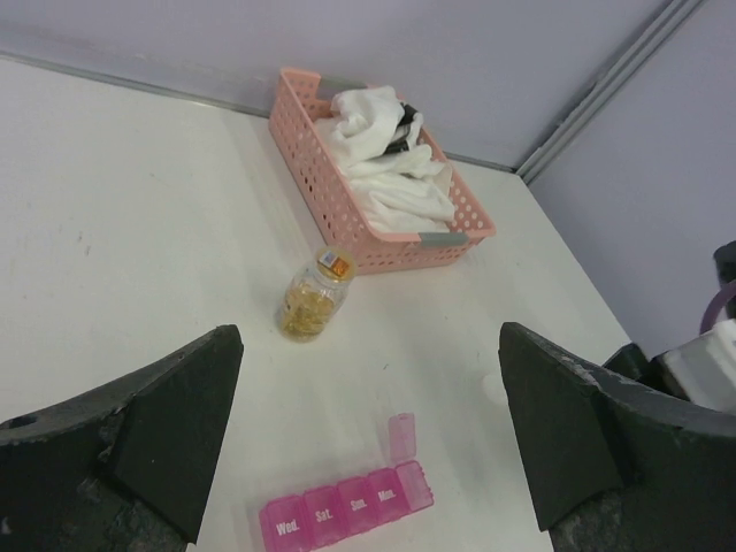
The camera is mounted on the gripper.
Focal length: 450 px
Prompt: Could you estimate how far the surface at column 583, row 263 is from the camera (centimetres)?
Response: Close to 87.6 centimetres.

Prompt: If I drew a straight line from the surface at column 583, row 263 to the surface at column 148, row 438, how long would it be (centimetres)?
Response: Roughly 91.1 centimetres.

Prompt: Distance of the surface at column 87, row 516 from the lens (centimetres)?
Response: Close to 7.0 centimetres.

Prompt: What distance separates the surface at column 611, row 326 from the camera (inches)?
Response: Close to 29.1 inches.

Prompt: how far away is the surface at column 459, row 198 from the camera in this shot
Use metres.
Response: It's 0.612 metres away.

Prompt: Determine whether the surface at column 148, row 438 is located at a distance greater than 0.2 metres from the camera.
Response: No

